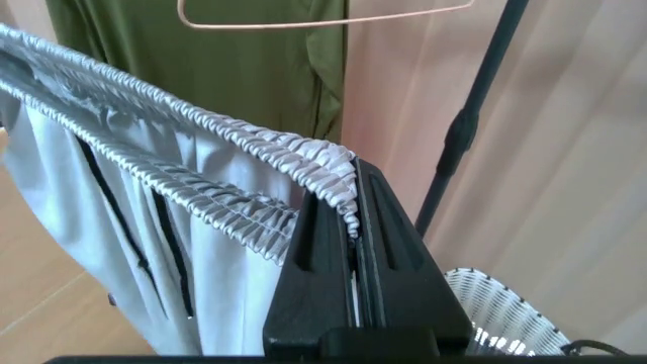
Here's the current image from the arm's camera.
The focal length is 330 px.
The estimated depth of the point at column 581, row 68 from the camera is 57 centimetres.
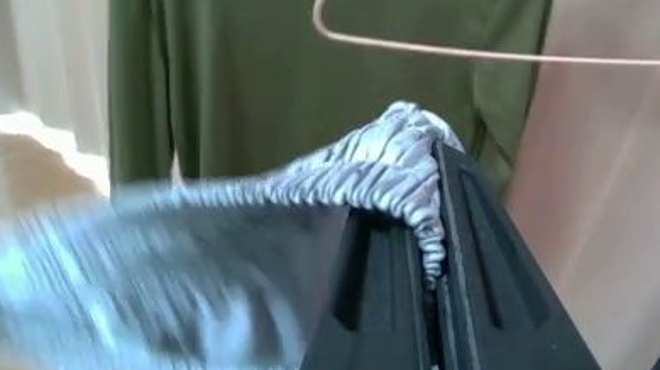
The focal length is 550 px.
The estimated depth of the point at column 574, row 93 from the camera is 68 centimetres.
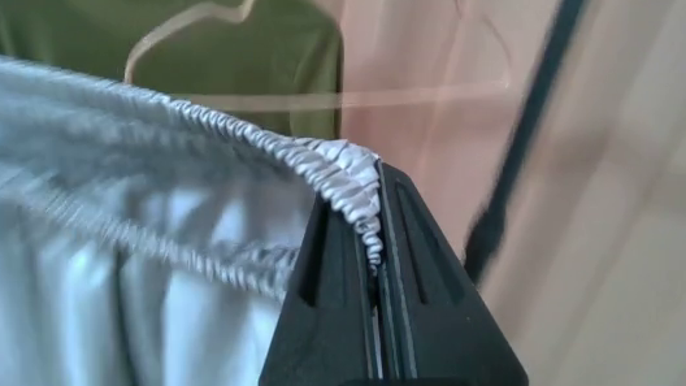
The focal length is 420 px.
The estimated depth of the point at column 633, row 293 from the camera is 71 centimetres.
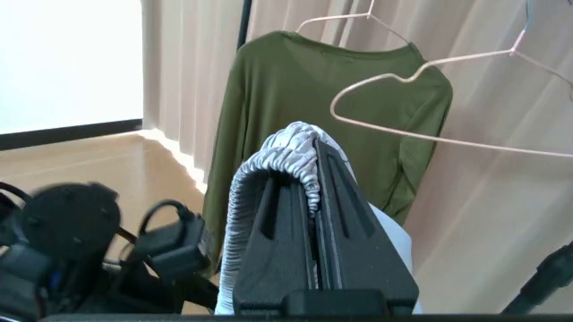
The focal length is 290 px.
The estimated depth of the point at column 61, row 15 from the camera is 144 centimetres.
